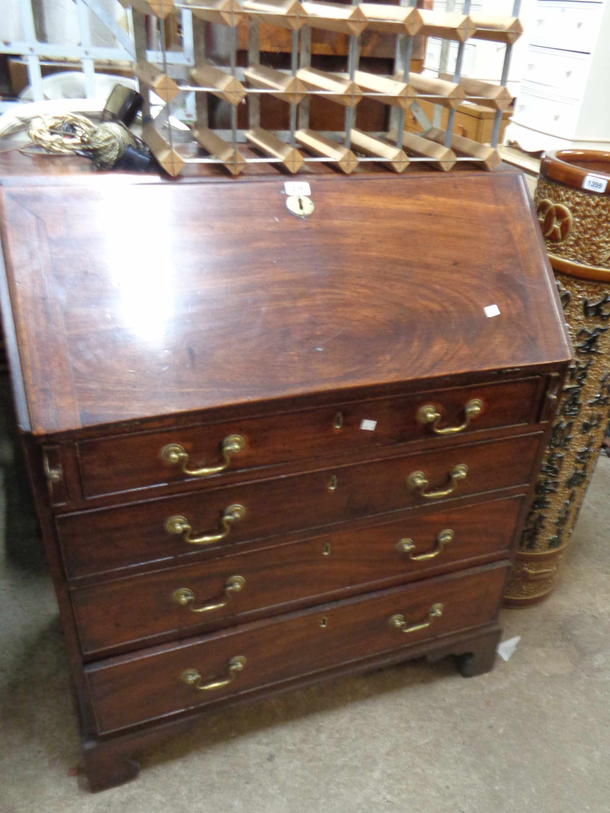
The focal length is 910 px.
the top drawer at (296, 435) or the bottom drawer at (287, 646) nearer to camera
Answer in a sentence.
The top drawer sits closer.
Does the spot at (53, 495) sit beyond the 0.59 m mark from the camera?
yep
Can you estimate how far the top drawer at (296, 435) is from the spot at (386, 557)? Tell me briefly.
Looks like 0.38 m.
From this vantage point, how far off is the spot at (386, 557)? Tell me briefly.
Around 1.74 m.
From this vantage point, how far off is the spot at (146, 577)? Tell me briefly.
Close to 1.54 m.
